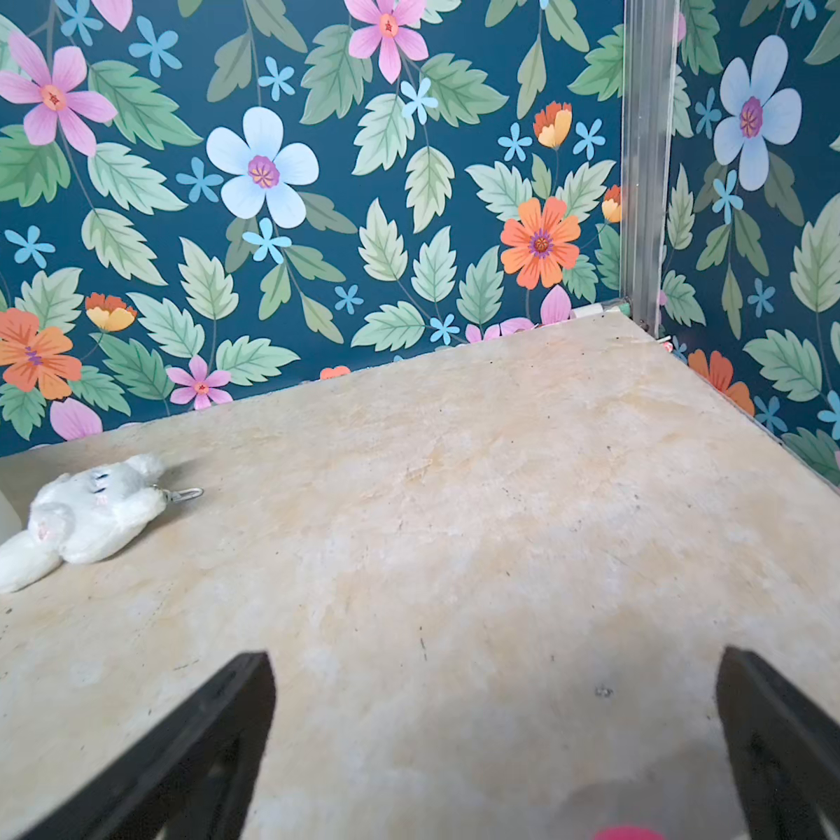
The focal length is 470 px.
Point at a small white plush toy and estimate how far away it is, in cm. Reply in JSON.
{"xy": [94, 509], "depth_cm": 30.0}
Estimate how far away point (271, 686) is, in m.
0.101
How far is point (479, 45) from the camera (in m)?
0.399
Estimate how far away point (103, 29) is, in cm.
35.6
